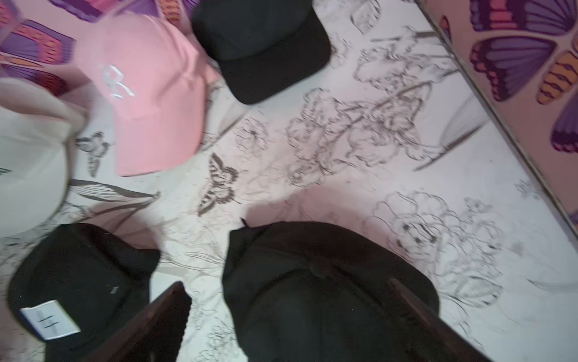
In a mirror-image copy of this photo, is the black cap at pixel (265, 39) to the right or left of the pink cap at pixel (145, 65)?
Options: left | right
left

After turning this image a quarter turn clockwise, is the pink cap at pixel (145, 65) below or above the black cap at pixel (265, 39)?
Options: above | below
above

